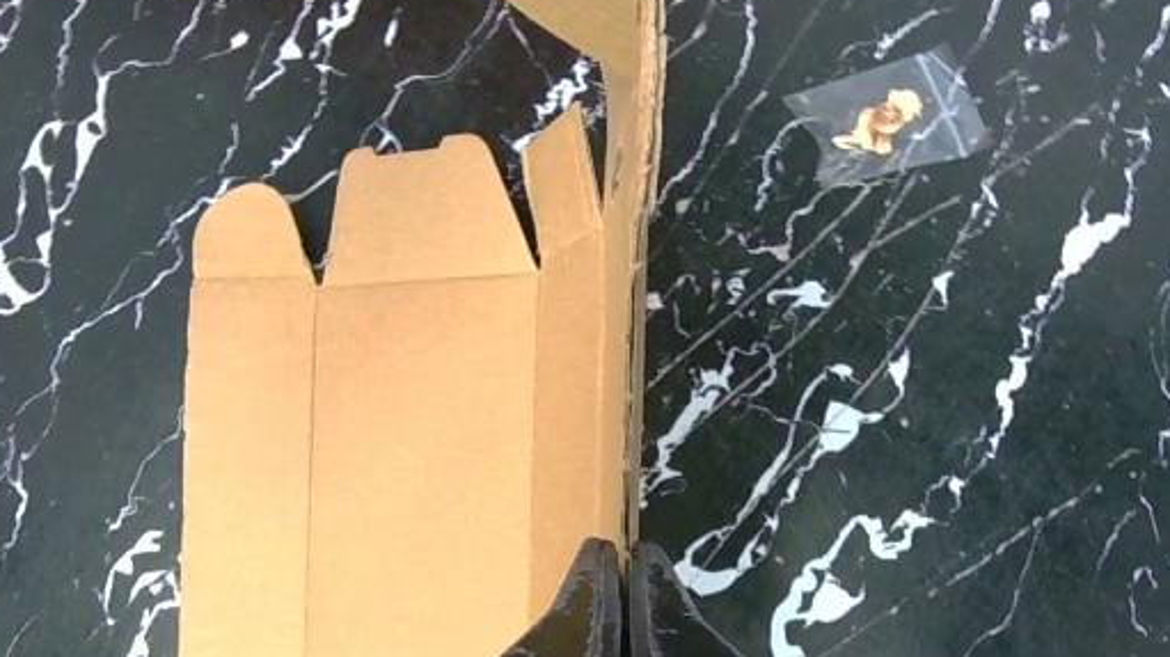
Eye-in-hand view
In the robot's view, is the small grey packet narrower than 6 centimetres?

yep

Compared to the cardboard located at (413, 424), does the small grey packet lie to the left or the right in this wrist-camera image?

right

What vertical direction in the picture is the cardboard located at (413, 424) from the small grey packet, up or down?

down

